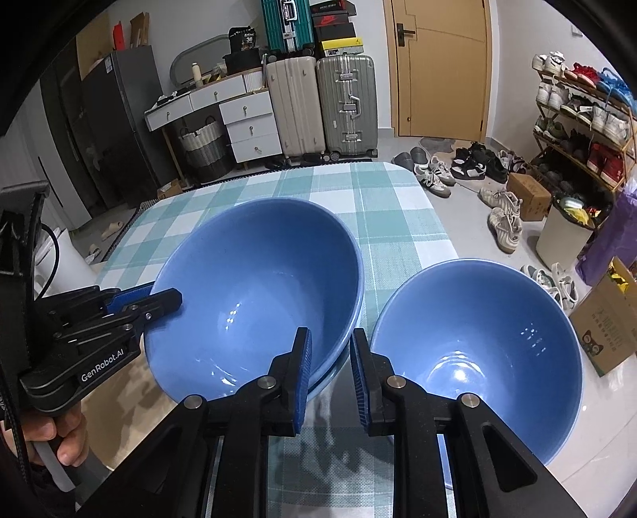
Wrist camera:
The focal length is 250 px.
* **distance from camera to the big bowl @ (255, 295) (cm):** 22.0
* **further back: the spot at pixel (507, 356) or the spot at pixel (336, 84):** spot at pixel (336, 84)
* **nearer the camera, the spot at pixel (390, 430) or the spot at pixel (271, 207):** spot at pixel (390, 430)
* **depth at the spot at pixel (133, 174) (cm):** 164.3
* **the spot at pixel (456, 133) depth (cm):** 213.6
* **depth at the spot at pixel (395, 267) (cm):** 31.9
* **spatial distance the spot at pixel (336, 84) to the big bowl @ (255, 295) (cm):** 173.2
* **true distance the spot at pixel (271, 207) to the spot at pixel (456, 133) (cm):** 287.3
